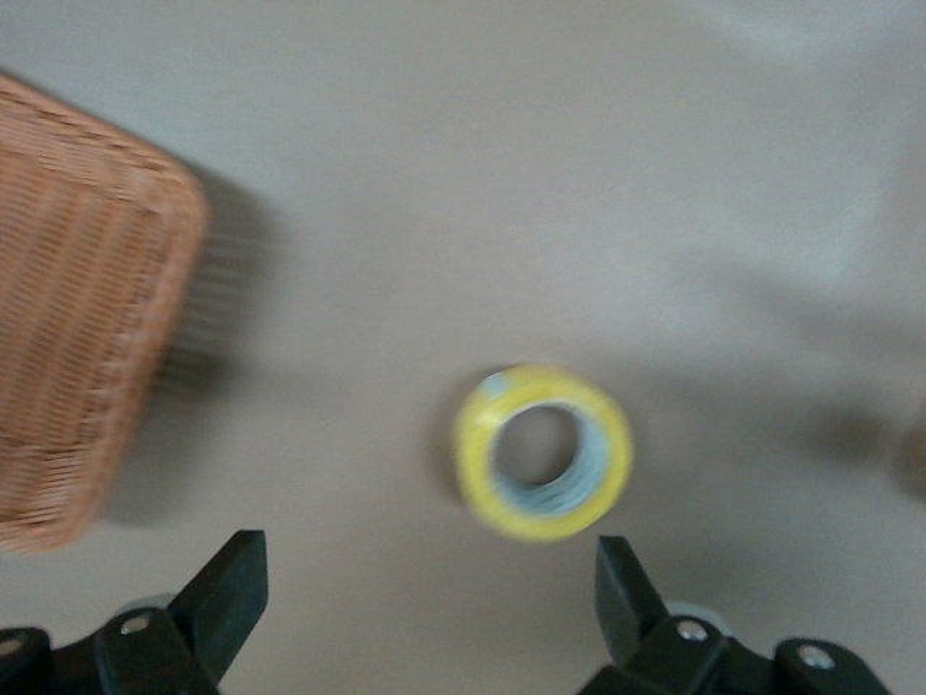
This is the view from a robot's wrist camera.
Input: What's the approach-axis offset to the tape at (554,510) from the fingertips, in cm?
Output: 21.0 centimetres ahead.
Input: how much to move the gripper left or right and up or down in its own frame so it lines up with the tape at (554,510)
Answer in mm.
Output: Move the gripper 69 millimetres to the right and 62 millimetres down.
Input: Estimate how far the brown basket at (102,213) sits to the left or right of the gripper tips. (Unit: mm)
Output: About 219 millimetres to the left, I think.
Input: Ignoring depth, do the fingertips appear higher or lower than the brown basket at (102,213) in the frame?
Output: The fingertips are lower in the frame.
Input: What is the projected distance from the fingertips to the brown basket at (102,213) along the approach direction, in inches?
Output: Approx. 7.7 inches.
